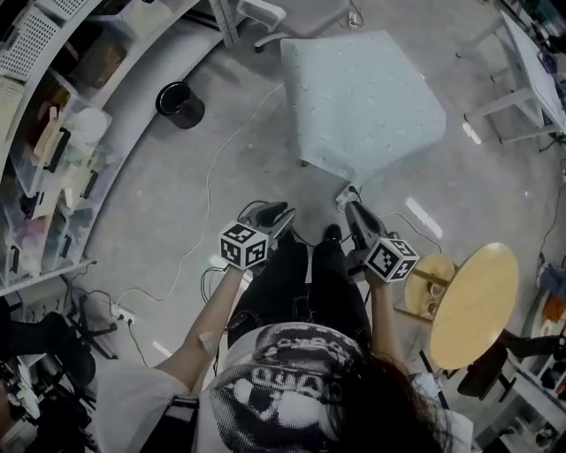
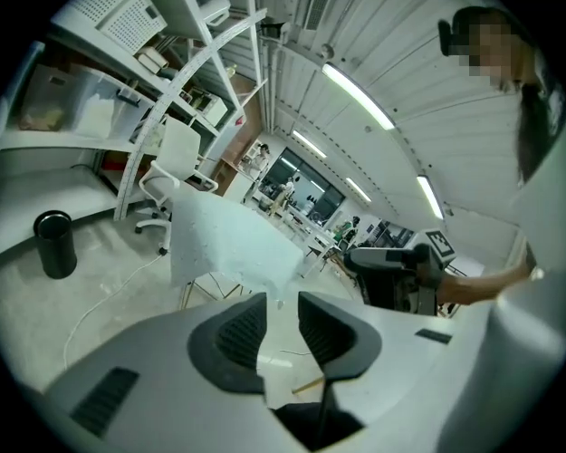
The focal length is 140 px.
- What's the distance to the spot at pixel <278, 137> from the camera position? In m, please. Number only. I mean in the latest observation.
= 4.60
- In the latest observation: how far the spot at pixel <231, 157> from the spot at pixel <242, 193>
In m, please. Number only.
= 2.00
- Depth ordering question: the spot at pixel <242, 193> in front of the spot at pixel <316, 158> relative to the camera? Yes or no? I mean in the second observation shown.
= yes
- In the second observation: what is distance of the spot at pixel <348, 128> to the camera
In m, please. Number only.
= 2.40
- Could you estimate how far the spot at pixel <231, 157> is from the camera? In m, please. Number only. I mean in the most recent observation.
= 3.94
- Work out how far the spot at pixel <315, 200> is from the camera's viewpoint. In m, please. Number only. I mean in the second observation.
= 5.15
